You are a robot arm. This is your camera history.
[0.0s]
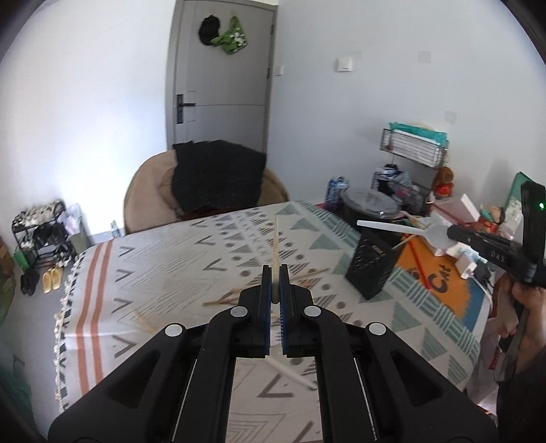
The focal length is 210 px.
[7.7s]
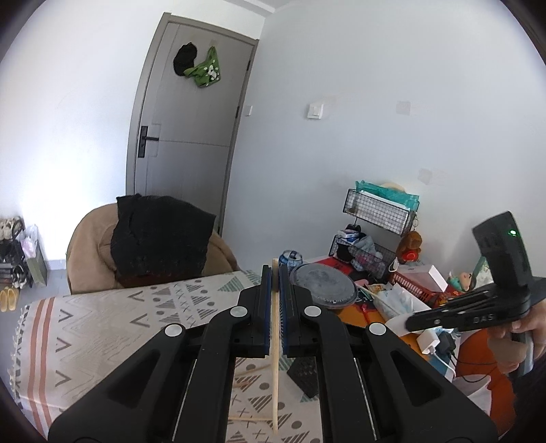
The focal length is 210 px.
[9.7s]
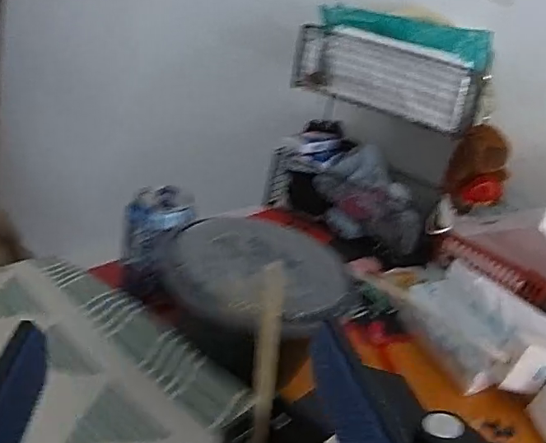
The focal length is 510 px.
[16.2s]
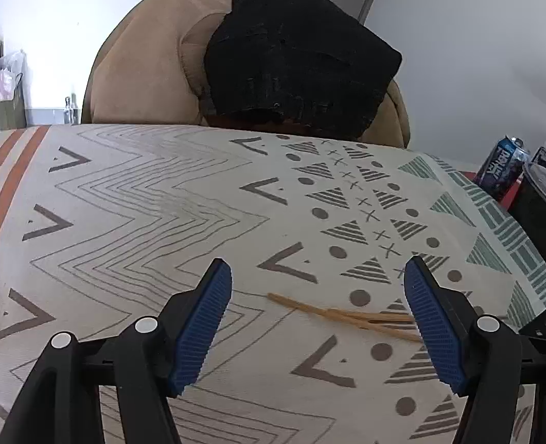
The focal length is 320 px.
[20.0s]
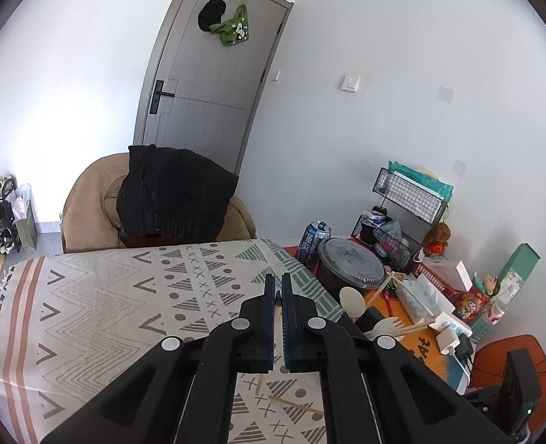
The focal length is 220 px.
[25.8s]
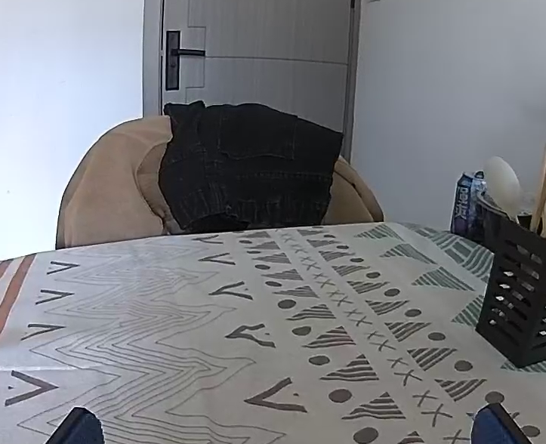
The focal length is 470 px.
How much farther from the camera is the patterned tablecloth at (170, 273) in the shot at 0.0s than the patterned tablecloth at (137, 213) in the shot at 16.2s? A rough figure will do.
0.12 m

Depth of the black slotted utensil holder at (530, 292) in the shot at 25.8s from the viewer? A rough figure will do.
0.36 m

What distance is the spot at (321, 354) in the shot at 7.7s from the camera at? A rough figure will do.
0.06 m

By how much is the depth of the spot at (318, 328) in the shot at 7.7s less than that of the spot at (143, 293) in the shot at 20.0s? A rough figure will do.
0.26 m

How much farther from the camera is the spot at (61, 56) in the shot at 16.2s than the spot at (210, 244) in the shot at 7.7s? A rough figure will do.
0.54 m

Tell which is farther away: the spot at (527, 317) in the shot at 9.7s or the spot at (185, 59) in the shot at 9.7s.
The spot at (185, 59) in the shot at 9.7s

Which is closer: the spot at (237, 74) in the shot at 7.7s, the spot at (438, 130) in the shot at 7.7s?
The spot at (438, 130) in the shot at 7.7s

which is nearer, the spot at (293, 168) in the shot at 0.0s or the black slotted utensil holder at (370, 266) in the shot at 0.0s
The black slotted utensil holder at (370, 266) in the shot at 0.0s

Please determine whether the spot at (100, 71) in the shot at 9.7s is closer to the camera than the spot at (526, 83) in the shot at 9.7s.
No

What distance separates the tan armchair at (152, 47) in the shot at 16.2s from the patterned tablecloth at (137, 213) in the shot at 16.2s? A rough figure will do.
0.23 m

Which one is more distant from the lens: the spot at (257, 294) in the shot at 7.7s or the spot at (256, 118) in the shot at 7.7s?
The spot at (256, 118) in the shot at 7.7s

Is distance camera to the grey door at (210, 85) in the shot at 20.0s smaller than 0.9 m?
No

